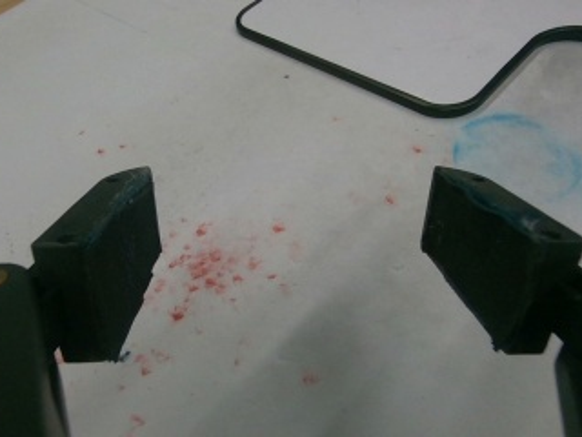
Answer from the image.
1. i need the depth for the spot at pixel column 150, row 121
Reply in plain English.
20.7cm from the camera.
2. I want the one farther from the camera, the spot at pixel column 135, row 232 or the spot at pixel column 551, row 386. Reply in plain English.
Farther: the spot at pixel column 551, row 386
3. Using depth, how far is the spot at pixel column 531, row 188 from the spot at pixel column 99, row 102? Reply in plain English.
About 22.3cm.
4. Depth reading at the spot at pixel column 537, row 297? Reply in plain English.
About 7.7cm.
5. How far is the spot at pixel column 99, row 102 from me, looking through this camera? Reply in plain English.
The camera is 22.4cm from the spot at pixel column 99, row 102.
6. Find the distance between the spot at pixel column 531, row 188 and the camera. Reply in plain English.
I'd estimate 15.3cm.
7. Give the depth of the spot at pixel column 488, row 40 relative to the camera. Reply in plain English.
It's roughly 19.9cm from the lens.
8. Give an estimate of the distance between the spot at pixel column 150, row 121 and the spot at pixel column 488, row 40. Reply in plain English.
I'd say 17.7cm.
